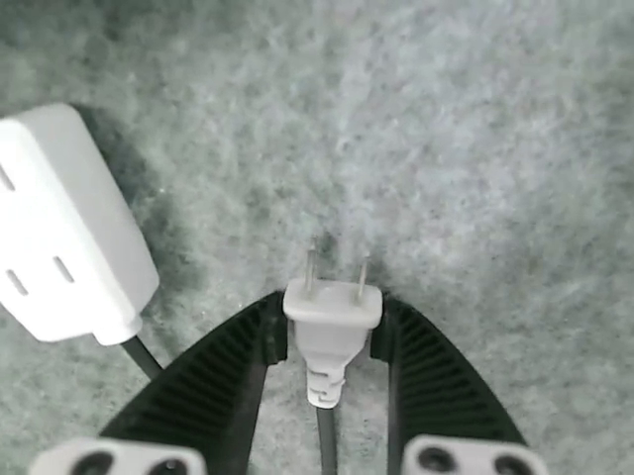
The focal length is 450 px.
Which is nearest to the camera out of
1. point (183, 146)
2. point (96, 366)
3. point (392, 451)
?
point (392, 451)

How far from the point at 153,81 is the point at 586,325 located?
0.428 feet

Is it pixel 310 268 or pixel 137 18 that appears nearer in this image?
pixel 137 18

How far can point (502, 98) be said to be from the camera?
3.92 inches

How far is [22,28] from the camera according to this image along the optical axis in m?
0.094

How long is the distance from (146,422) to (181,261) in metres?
0.047

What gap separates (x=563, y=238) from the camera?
116 millimetres

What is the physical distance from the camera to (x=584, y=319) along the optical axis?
0.127 meters

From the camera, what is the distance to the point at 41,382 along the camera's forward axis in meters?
0.143

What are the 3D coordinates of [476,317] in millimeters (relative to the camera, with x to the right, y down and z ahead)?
(46, 24, 126)

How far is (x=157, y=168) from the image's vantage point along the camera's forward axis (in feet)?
0.357

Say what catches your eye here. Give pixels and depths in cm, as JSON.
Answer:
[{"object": "white two-prong plug", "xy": [332, 307], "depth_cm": 11.4}, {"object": "white outlet block", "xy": [59, 237], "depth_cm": 9.8}]

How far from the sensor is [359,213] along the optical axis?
0.372ft

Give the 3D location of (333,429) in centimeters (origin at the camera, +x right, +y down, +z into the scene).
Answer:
(0.7, 6.4, 14.7)

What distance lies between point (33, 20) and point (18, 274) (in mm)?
55

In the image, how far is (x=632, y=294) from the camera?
12.1 cm

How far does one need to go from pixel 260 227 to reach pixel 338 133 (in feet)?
0.103

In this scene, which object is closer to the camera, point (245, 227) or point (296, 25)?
point (296, 25)
